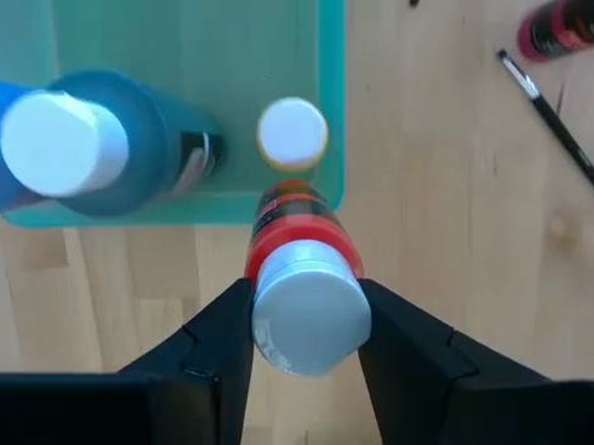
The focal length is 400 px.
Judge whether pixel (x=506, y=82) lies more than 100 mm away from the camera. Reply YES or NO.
YES.

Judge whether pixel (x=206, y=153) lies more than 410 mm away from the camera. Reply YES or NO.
NO.

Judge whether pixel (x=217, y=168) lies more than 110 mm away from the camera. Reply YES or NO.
YES.

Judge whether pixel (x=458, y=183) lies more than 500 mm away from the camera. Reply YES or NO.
NO.

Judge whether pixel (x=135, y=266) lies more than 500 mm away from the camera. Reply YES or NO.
NO.

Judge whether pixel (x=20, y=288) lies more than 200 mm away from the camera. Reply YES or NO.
YES.

